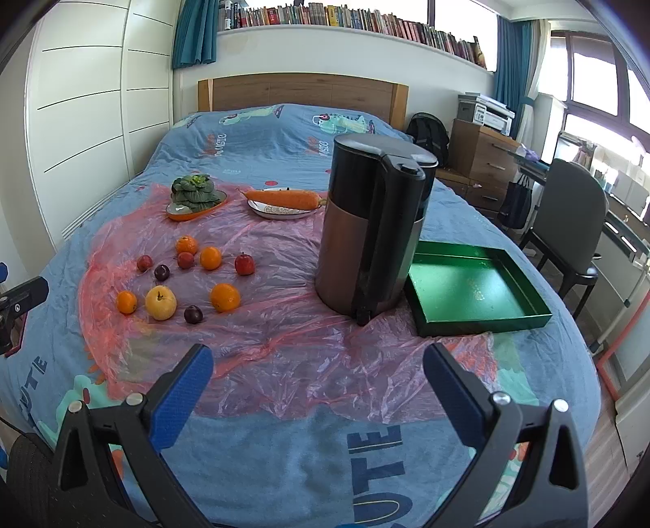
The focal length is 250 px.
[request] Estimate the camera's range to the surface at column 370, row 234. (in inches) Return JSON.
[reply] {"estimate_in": 10.7}
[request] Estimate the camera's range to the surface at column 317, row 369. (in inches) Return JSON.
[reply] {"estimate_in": 10.8}
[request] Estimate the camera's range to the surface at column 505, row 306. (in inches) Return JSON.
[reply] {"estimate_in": 14.6}
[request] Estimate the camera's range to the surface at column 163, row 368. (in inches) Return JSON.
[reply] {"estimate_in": 9.9}
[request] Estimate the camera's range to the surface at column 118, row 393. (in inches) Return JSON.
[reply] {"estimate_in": 8.2}
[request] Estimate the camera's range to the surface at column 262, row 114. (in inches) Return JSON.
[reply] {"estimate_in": 44.4}
